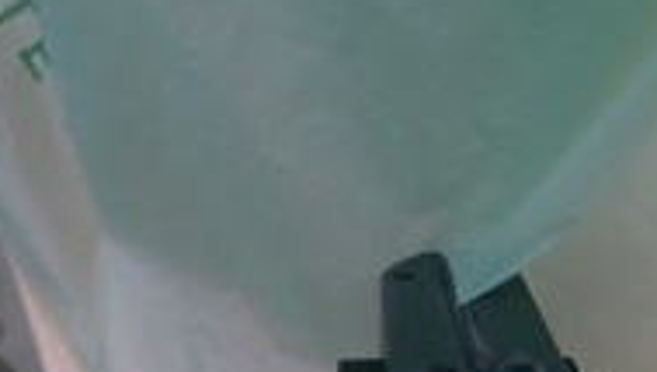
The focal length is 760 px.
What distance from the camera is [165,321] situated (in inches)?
6.40

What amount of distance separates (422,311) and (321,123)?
0.192ft

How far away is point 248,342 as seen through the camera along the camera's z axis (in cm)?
15.8

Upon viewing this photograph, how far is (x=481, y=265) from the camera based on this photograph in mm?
119

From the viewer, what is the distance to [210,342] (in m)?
0.160

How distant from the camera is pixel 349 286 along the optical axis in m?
0.141

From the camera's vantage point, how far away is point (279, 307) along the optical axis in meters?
0.152

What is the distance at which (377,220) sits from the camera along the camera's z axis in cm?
13.6

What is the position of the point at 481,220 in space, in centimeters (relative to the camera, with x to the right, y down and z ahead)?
(2.7, 0.6, 13.2)

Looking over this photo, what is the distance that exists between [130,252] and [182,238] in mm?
16

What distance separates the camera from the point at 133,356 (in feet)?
0.542

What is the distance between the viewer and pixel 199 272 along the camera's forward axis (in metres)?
0.158

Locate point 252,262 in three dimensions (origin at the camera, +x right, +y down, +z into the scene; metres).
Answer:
(-0.015, 0.015, 0.150)

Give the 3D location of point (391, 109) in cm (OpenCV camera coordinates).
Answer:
(1.1, -1.4, 13.8)
